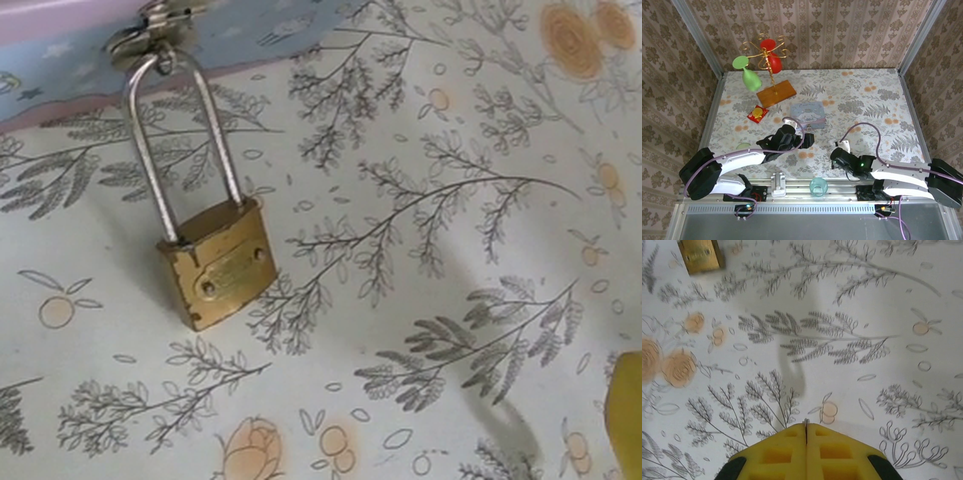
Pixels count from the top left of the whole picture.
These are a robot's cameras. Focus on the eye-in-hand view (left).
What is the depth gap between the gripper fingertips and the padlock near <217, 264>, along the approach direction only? 7.3 centimeters
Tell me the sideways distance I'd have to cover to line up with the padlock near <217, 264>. left: 1.4 centimeters
